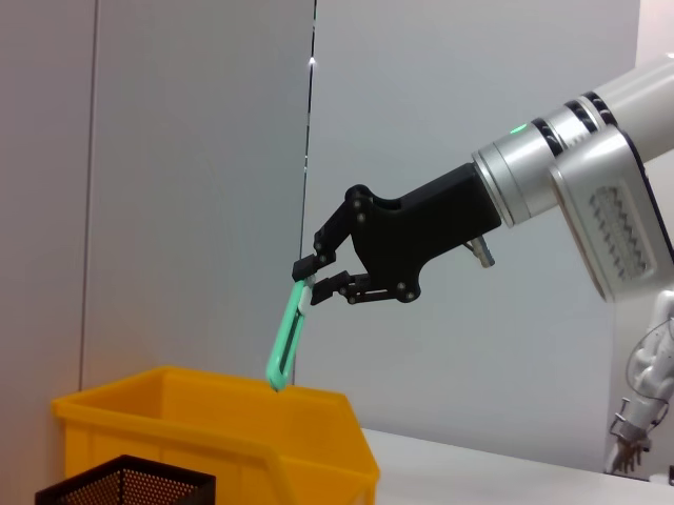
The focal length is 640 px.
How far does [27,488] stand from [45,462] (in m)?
0.02

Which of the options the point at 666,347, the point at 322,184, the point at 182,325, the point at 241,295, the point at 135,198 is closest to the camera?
the point at 135,198

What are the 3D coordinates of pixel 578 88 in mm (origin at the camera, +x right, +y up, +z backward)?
(299, 200, -777)

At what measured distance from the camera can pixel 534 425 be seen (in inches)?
31.51

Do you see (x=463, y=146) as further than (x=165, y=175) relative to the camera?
Yes

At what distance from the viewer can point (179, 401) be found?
594mm

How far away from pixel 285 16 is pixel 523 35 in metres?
0.29

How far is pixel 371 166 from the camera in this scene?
85.7 centimetres

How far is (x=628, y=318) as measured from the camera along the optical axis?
2.35 metres

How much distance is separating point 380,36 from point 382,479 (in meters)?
0.55

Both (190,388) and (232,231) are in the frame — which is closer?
(190,388)

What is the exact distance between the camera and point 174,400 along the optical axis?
23.45 inches

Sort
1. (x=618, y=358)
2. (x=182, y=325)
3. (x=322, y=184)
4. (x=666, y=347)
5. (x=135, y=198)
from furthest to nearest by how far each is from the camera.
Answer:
(x=618, y=358) > (x=666, y=347) > (x=322, y=184) > (x=182, y=325) > (x=135, y=198)

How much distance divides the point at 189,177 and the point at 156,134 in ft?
0.20

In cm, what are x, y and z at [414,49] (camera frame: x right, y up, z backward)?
(11.0, 26.6, -83.4)

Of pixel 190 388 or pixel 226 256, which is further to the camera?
pixel 226 256

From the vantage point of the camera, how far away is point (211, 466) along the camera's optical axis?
1.438 ft

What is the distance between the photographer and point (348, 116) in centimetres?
86.4

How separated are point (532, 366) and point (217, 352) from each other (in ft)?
1.27

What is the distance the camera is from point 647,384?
1803 millimetres

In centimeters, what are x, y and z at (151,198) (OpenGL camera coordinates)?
(-16.0, 5.1, -57.9)

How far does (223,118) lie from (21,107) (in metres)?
0.26

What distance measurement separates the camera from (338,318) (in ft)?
2.88
